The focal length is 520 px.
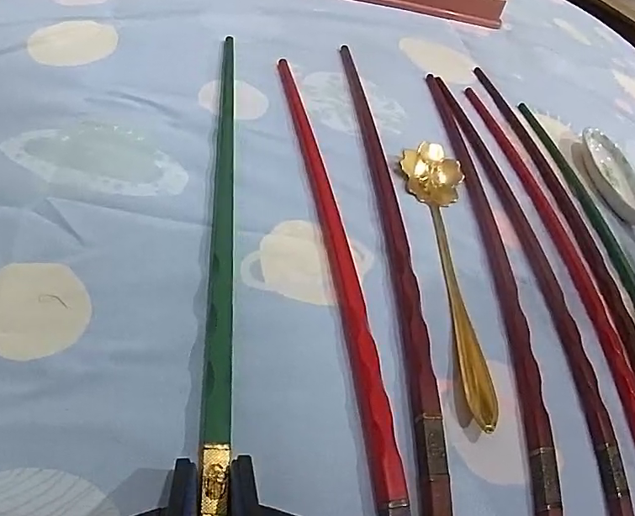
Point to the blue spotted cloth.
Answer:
[60,187]

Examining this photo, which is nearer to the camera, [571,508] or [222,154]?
[571,508]

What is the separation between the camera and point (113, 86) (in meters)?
0.204

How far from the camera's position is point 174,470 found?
0.355 feet

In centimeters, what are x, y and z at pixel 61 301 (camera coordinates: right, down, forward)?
(-7.4, 1.1, 13.7)

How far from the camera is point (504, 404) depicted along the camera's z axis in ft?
0.516

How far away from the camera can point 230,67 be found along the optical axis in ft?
0.750

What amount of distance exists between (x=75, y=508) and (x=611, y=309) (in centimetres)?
21.8

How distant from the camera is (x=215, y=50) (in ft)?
0.781

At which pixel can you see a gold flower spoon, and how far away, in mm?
[443,231], 197 mm

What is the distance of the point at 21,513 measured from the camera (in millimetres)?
99

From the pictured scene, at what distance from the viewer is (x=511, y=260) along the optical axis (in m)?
0.200

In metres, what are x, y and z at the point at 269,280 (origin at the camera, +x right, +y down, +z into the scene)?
(-0.015, 0.007, 0.161)

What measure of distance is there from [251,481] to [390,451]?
47 millimetres

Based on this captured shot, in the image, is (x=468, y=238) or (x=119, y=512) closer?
(x=119, y=512)

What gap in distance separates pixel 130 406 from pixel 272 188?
9.5cm

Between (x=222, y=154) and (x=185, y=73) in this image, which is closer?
(x=222, y=154)

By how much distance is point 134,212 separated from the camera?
0.164 meters

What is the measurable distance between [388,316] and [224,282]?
5.3 centimetres
